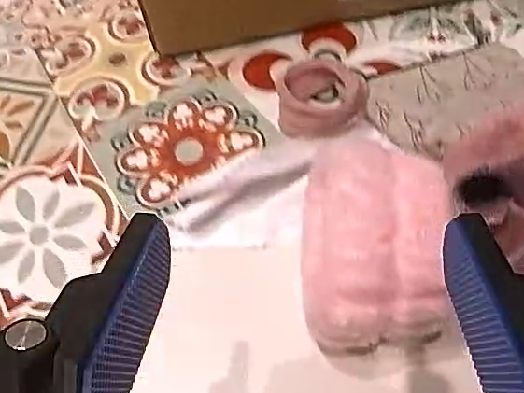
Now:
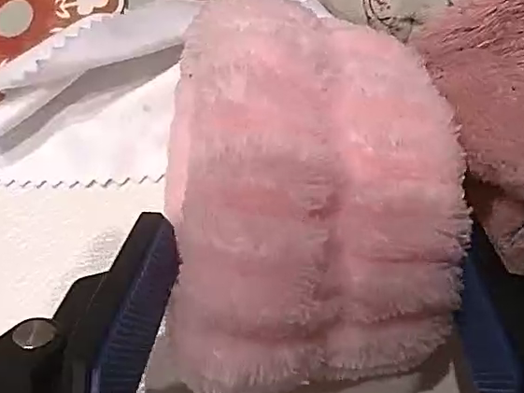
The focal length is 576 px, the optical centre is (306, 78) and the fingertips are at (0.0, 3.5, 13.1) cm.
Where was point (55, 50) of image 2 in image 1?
[225, 174]
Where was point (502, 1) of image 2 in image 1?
[492, 128]
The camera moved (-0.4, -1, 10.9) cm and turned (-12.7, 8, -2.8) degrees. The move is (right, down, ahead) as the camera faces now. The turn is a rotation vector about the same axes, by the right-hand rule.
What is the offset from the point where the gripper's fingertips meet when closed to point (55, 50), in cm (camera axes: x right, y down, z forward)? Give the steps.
Same point in image 1: (225, 174)
Lens distortion: too large to triangulate
Depth ≈ 14.2 cm
Right of the camera ≈ -6.6 cm
Down from the camera ≈ -0.7 cm
From the fingertips = (right, down, depth) - fingertips = (-6.6, -0.7, 14.2) - (0.0, 3.5, 13.1) = (-6.6, -4.2, 1.1) cm
Between the fingers? no
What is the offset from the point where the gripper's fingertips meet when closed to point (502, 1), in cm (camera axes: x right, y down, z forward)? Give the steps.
Same point in image 1: (492, 128)
Lens distortion: small
Corrected for the turn = (492, 128) rotated by (12.7, -8, 2.8) degrees = (407, 7)
Shift in x = 407 - 502 = -95 px
Pixels from centre = 407 - 306 = 101 px
Depth = (focal length × move right - pixels from centre × move ahead) / shift = (576 × (-0.4) - 101 × 10.9) / (-95) = (-230.4 - 1100.9) / (-95) = -1331.3 / (-95) = 14.0 cm
Right of the camera ≈ 5.0 cm
Down from the camera ≈ -2.0 cm
From the fingertips = (right, down, depth) - fingertips = (5.0, -2.0, 14.0) - (0.0, 3.5, 13.1) = (5.0, -5.5, 0.9) cm
Between the fingers? no
